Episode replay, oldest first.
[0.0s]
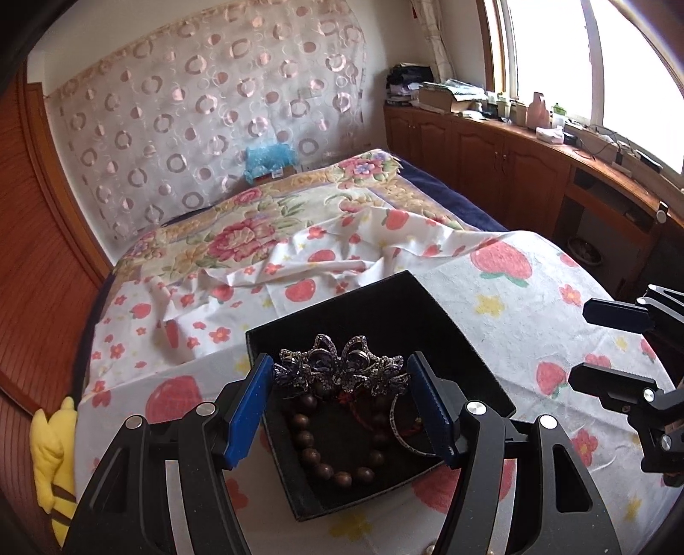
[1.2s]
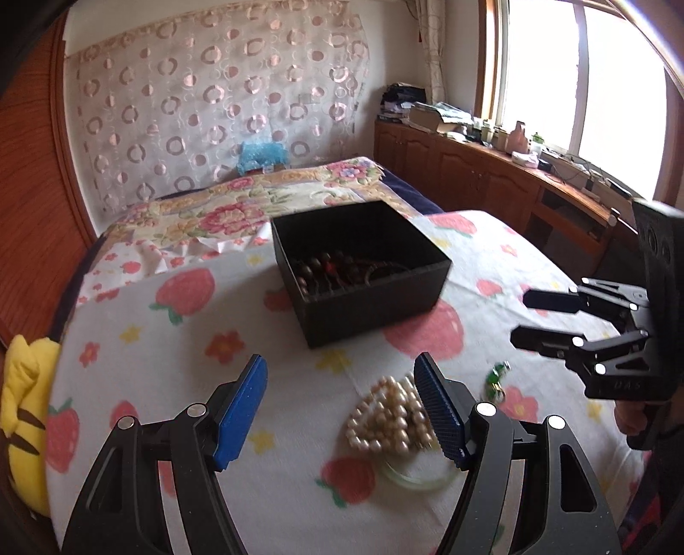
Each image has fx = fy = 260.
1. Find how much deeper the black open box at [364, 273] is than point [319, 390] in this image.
77 millimetres
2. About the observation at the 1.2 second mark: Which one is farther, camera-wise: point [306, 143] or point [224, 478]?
point [306, 143]
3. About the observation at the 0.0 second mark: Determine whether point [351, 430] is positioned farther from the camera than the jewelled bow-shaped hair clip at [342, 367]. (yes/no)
yes
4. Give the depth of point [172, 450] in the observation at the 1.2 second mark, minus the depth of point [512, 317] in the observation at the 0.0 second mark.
-162 millimetres
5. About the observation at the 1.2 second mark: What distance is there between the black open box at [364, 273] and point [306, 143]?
1956 millimetres
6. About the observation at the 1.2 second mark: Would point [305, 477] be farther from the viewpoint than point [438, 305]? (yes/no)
no
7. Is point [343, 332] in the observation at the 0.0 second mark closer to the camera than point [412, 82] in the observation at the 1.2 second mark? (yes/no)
yes
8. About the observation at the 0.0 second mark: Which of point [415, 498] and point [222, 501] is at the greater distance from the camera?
point [415, 498]
